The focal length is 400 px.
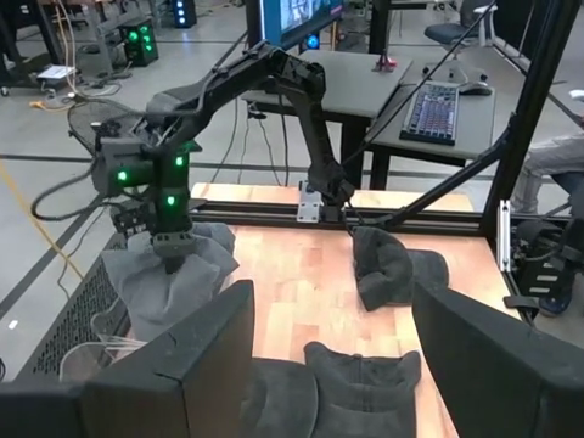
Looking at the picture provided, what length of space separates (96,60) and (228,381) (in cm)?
549.2

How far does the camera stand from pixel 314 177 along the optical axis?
885mm

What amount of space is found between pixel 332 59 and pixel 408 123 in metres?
0.532

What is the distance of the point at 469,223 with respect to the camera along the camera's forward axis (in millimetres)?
961

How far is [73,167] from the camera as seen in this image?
298.2 cm

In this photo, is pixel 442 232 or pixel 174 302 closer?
pixel 174 302

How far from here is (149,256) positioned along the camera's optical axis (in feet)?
2.060

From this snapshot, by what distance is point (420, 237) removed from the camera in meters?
0.942

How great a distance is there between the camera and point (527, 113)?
741 mm

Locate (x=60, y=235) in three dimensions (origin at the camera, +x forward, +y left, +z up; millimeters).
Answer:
(2346, 1387, -98)

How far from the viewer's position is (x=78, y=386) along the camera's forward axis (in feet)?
0.119

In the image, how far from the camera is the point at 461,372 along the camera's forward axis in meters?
0.079

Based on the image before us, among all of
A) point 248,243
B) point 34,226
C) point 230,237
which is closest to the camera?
point 230,237

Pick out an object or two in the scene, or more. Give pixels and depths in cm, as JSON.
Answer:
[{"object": "hat", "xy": [174, 286], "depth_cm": 60.7}]

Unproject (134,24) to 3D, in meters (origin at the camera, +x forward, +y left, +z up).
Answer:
(4.828, 1.934, 2.384)

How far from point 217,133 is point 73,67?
2.259 metres

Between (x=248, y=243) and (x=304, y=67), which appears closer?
(x=304, y=67)

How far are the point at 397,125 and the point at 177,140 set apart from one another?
2.888ft
